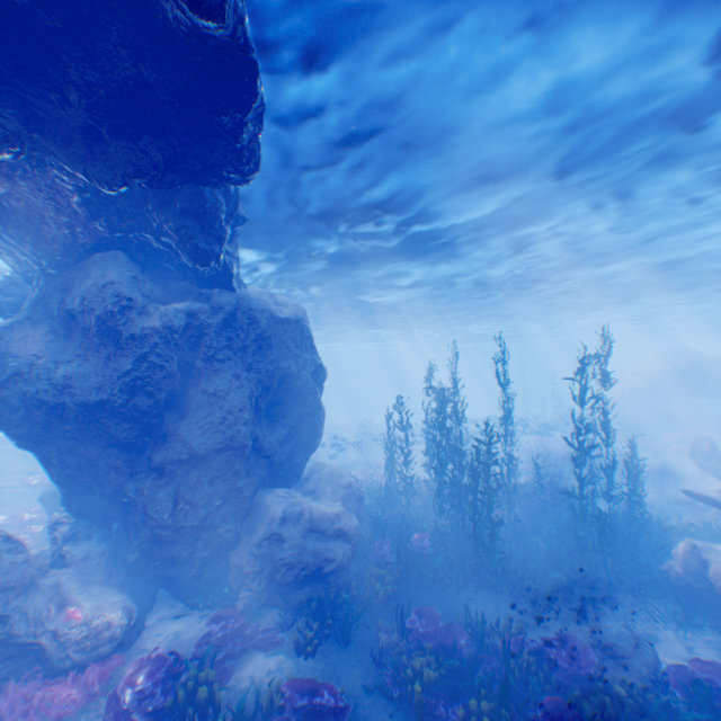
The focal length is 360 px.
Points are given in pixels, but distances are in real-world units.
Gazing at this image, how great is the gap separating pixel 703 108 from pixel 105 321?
15.3 meters

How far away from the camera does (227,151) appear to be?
7.00 metres

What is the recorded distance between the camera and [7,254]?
955 cm

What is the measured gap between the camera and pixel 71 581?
935 cm

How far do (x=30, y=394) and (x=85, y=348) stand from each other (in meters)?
1.70

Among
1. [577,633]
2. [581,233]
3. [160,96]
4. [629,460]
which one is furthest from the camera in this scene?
[581,233]

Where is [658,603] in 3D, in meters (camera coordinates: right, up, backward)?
(9.31, -7.58, -11.26)

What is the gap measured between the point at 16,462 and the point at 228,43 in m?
33.8

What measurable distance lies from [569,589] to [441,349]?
172 ft

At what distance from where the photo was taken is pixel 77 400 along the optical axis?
31.0ft

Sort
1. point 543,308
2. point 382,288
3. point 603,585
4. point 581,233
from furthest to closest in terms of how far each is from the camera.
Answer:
point 543,308 → point 382,288 → point 581,233 → point 603,585

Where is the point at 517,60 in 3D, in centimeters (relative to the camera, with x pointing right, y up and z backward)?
(297, 568, -682)

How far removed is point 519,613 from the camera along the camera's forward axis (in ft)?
34.8

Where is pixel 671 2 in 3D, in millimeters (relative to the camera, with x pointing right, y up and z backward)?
(5049, 5798, -5844)

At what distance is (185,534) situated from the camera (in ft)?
34.9

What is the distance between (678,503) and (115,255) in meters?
25.6

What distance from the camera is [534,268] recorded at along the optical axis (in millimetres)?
19281

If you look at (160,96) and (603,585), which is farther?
(603,585)

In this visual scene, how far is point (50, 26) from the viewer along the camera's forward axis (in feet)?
16.5

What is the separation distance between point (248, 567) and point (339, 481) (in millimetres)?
4408

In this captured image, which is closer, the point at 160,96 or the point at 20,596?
the point at 160,96

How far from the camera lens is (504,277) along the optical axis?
20.8 metres

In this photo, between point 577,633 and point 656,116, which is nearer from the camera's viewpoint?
point 656,116
